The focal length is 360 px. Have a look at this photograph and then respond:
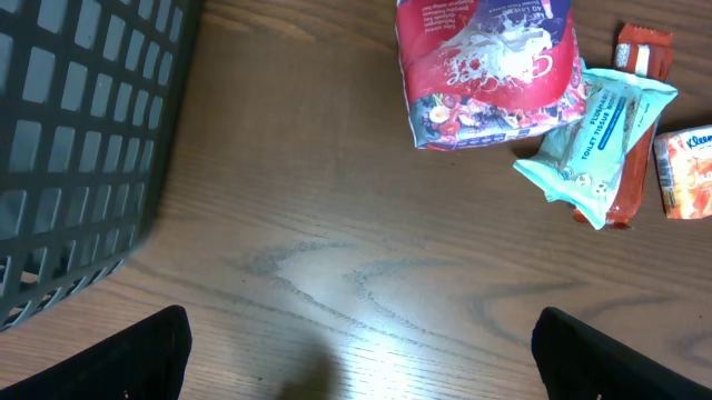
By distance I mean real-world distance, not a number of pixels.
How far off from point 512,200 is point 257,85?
0.854ft

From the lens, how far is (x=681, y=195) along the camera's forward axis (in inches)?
11.82

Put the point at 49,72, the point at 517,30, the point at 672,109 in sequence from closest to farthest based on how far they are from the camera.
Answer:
the point at 49,72 < the point at 517,30 < the point at 672,109

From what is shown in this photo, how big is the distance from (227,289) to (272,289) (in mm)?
44

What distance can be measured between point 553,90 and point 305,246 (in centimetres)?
24.6

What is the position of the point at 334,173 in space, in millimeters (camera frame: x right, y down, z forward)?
(-23, -25, 340)

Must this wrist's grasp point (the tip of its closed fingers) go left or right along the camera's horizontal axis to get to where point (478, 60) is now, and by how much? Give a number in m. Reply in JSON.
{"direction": "right", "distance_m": 0.089}

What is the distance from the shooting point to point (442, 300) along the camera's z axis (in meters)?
0.34

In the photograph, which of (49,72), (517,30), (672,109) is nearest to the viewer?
(49,72)

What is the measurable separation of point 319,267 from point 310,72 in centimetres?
18.3

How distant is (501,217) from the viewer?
33.3 cm

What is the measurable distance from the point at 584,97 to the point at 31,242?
380mm

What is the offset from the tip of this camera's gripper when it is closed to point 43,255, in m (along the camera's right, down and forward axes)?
(-0.187, -0.001, 0.118)

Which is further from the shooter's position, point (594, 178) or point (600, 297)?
point (600, 297)

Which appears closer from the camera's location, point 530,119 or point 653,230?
point 530,119

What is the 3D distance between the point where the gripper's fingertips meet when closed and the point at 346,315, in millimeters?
263

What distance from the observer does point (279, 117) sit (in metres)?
0.34

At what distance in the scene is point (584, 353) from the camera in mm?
75

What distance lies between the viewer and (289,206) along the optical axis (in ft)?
1.13

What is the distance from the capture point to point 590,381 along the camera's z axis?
7.5 centimetres

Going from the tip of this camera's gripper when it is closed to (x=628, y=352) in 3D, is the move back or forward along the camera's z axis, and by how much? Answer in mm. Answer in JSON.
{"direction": "back", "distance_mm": 26}

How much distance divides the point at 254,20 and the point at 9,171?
9.24 inches

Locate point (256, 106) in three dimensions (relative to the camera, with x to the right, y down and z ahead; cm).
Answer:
(-9.7, -8.9, 34.0)

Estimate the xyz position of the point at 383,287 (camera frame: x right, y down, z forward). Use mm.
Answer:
(23, 82, 343)

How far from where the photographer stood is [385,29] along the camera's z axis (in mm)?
331

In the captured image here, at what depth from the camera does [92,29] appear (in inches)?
8.00

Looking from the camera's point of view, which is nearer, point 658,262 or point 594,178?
point 594,178
